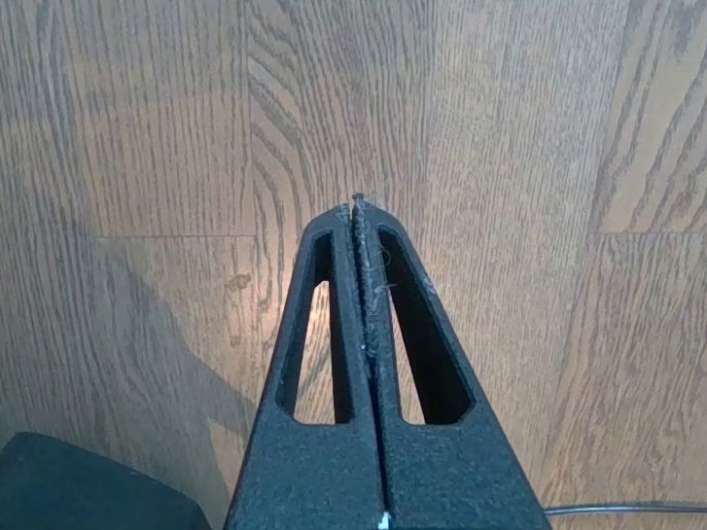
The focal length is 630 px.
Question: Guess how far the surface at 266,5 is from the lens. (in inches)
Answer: That's 15.7 inches.

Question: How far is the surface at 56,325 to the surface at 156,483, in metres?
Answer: approx 0.155 metres

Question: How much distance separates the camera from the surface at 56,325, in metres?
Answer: About 0.492 metres.

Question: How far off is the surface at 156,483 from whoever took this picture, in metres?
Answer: About 0.512 metres from the camera.

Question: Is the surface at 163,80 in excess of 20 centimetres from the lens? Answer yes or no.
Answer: Yes.

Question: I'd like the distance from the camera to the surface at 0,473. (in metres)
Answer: Close to 0.435 metres.

